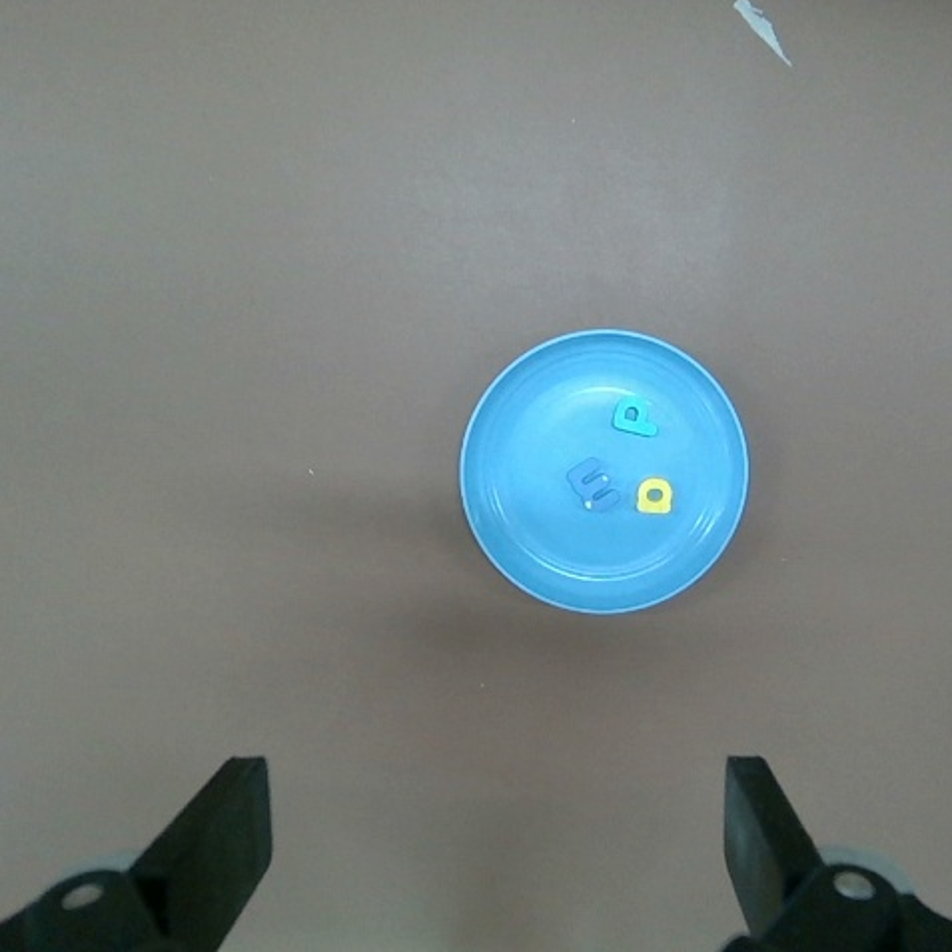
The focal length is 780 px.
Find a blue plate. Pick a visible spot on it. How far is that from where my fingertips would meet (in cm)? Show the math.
Where the fingertips would meet: at (500, 774), depth ≈ 16.4 cm
Blue plate: at (603, 468), depth ≈ 55.1 cm
Ahead = object depth − fingertip depth = 55.1 − 16.4 = 38.7 cm
Right of the fingertips ≈ 4.9 cm
Down from the fingertips ≈ -7.2 cm
Total distance = √(ahead² + right² + down²) = √(38.7² + 4.9² + (-7.2)²) = 39.7 cm
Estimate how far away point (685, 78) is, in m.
0.514
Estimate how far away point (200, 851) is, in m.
0.120
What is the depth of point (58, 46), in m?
0.515
